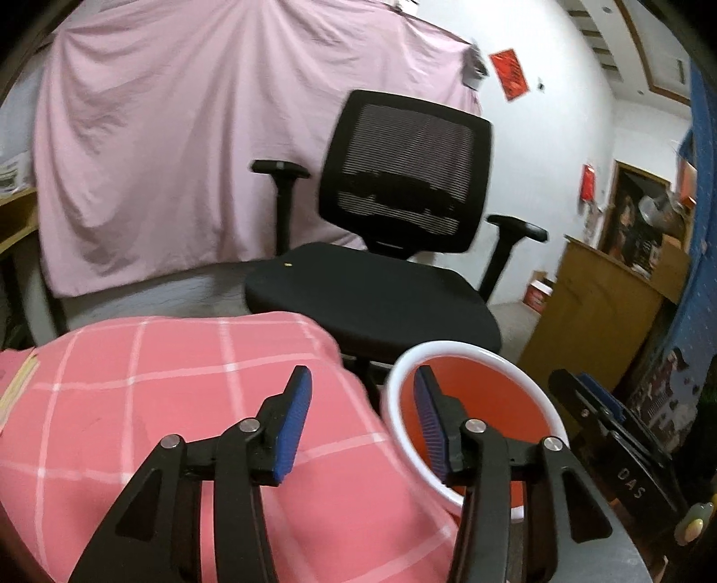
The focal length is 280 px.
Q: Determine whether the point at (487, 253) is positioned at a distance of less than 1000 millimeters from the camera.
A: no
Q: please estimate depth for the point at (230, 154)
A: about 710 millimeters
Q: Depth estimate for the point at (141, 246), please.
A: about 718 millimeters
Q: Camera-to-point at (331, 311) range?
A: about 442 millimeters
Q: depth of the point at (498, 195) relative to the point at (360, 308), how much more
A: about 949 millimeters
